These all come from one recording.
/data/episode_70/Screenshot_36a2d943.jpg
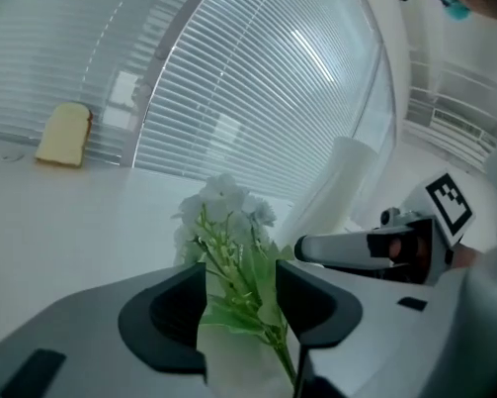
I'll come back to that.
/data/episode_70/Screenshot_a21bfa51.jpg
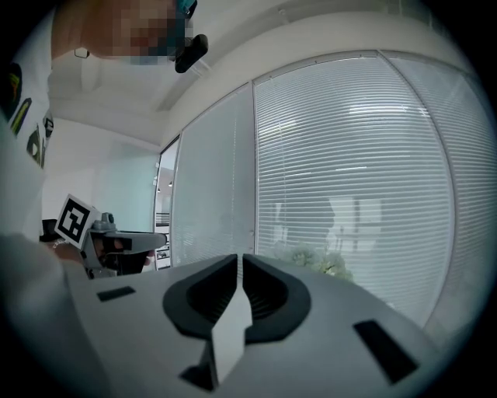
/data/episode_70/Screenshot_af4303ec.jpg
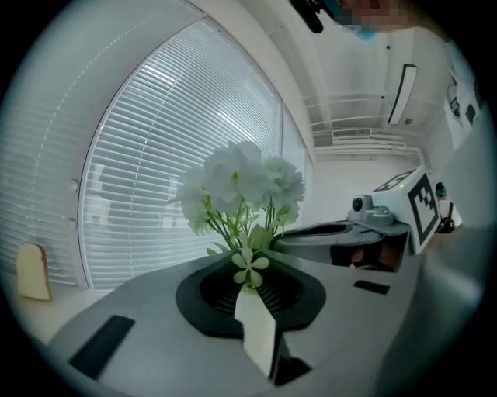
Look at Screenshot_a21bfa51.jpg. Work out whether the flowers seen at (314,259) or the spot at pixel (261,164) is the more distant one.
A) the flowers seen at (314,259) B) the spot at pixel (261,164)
B) the spot at pixel (261,164)
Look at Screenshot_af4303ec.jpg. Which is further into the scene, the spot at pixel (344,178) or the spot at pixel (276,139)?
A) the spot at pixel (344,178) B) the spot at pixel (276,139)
A) the spot at pixel (344,178)
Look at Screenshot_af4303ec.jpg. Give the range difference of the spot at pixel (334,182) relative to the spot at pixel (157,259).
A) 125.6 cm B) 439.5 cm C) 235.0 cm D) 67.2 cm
C) 235.0 cm
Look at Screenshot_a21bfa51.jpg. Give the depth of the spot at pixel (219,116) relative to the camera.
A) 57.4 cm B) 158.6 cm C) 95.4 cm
C) 95.4 cm
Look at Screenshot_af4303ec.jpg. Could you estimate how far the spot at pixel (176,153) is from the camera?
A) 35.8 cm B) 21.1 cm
A) 35.8 cm
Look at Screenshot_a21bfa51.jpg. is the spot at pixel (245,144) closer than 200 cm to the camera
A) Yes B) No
A) Yes
